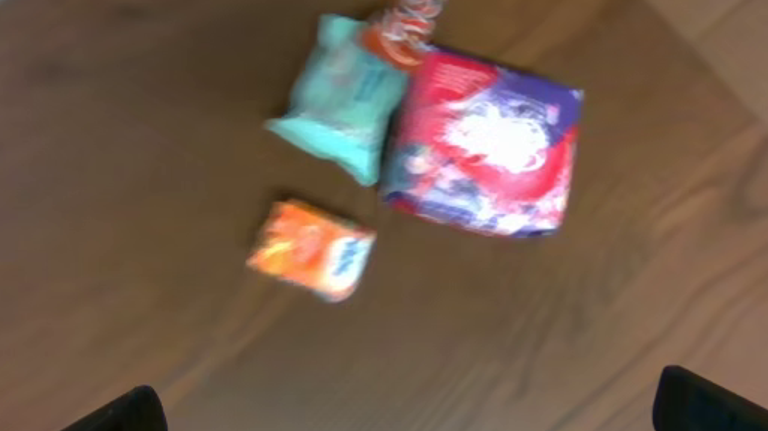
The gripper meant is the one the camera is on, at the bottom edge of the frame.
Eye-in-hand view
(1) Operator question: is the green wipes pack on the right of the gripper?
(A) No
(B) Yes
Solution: A
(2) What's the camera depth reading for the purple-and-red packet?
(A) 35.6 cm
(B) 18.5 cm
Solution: A
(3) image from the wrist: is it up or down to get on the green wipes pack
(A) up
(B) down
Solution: A
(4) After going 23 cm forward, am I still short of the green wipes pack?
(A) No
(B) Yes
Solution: B
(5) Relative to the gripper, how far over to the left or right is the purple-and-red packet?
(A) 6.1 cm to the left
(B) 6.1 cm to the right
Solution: B
